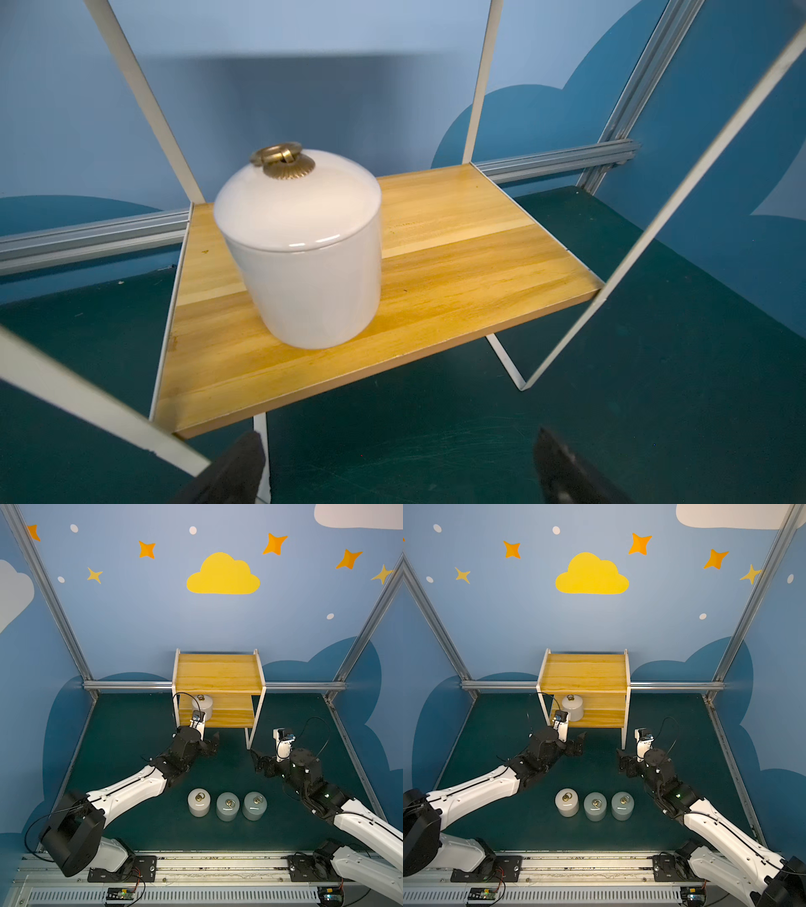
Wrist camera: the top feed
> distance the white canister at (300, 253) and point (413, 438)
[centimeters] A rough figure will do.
24 cm
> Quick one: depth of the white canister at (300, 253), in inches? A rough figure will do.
4 in
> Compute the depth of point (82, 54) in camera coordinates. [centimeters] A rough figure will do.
27 cm
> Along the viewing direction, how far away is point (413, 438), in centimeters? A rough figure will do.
28 cm
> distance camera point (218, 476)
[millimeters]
71 mm
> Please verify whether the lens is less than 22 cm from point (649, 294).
no
